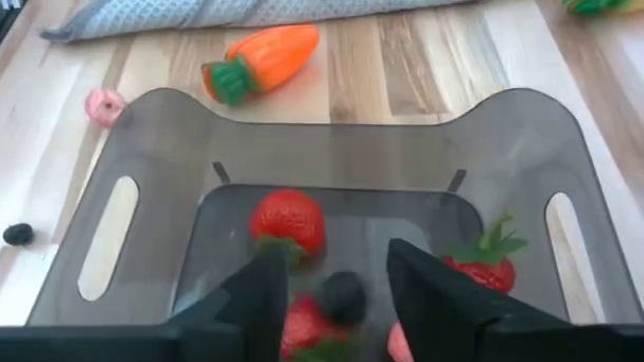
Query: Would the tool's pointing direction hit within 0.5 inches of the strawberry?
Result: no
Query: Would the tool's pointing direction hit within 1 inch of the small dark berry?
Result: no
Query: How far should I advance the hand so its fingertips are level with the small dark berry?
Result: 2.3 inches
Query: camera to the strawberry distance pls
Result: 6.8 inches
